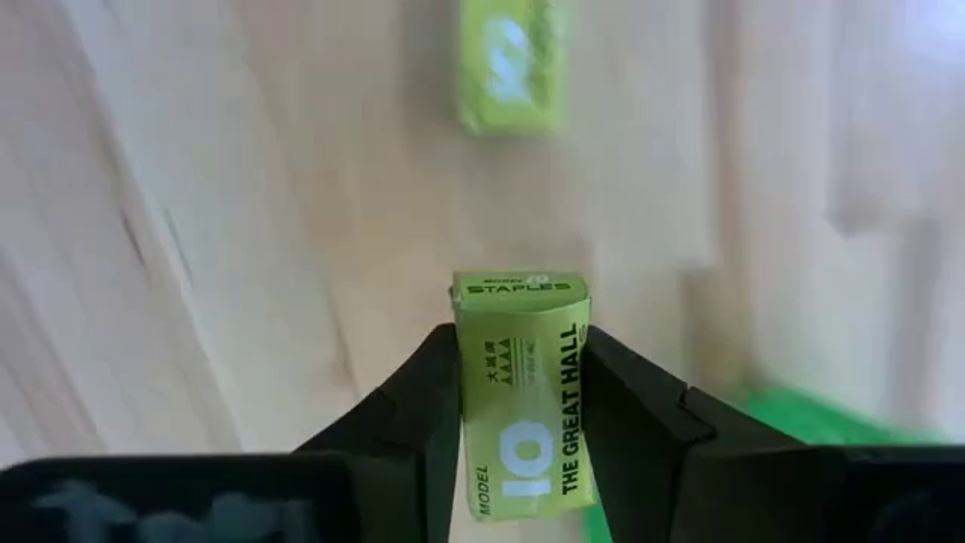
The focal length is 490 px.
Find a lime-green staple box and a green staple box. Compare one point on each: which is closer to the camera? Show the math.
Lime-green staple box: pixel (510, 32), depth ~ 12.9 cm
Green staple box: pixel (520, 309), depth ~ 9.0 cm
Depths: 9.0 < 12.9
Answer: green staple box
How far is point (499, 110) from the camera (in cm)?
13.4
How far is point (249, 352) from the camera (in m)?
0.161
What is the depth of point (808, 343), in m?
0.182
